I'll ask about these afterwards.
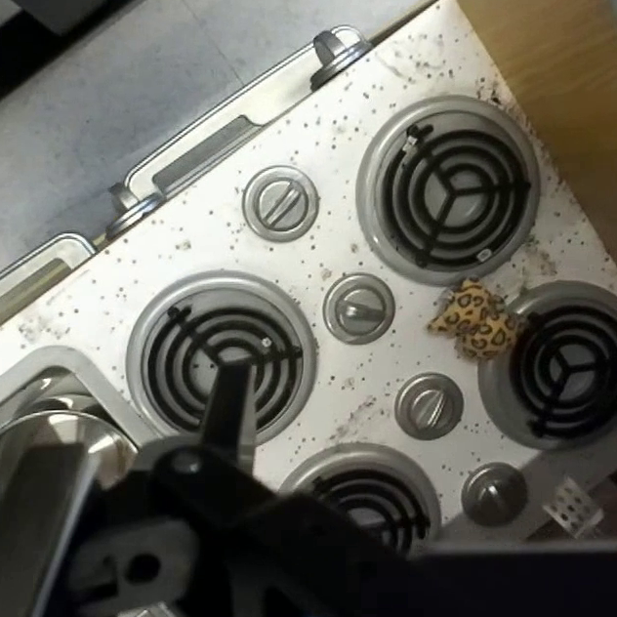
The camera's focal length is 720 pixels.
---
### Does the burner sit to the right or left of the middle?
right

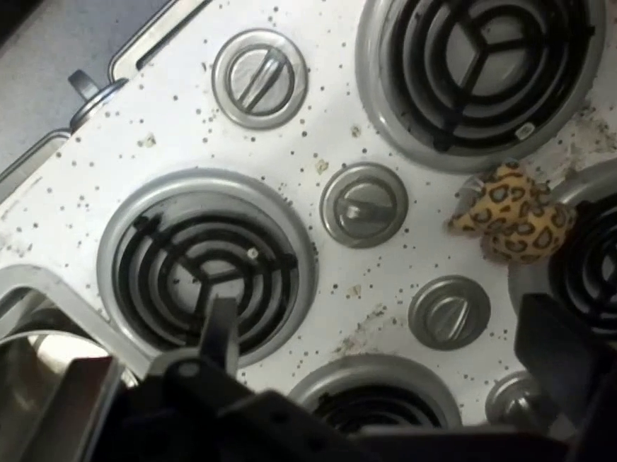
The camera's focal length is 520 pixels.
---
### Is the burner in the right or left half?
left

